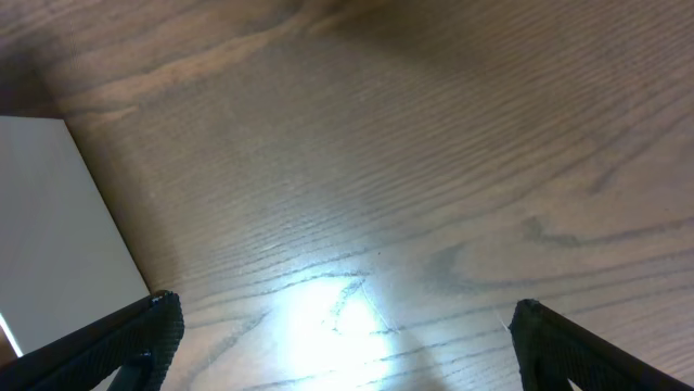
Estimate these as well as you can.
1. What distance is the spot at [630, 340] from the camera at? Tell me briefly.
It's roughly 26.7 cm from the lens.
2. Where along the depth axis is the spot at [477, 166], counting from the camera? Tell me briefly.
Estimated at 25.3 cm.
3. what depth is the spot at [627, 189] at
Tell me briefly.
About 25.0 cm.
4. What's the spatial distance between the spot at [600, 92] and the spot at [600, 79]? Tell me briefly.
I get 0.9 cm.
5. How far does the spot at [483, 348] lie from the point of view of this shot? Tell me briefly.
Roughly 27.4 cm from the viewpoint.
